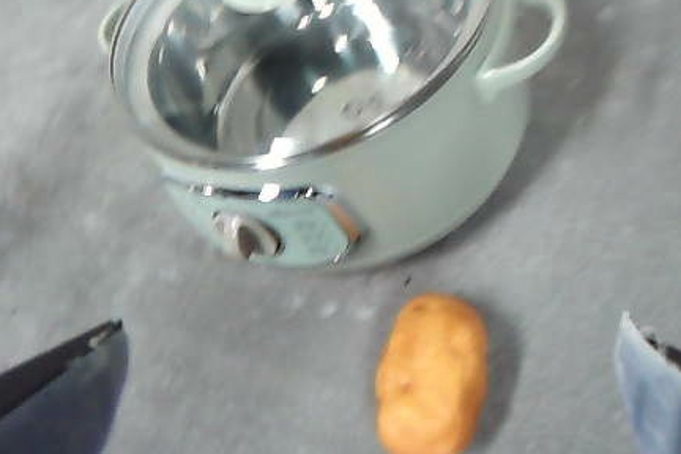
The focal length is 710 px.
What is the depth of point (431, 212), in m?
0.41
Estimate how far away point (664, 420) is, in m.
0.12
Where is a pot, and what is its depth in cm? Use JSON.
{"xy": [320, 90], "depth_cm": 53.2}
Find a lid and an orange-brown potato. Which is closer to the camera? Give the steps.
Lid: at (275, 63), depth ≈ 51.5 cm
Orange-brown potato: at (432, 369), depth ≈ 36.2 cm
Depths: 36.2 < 51.5
Answer: orange-brown potato
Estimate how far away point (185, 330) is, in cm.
47.5
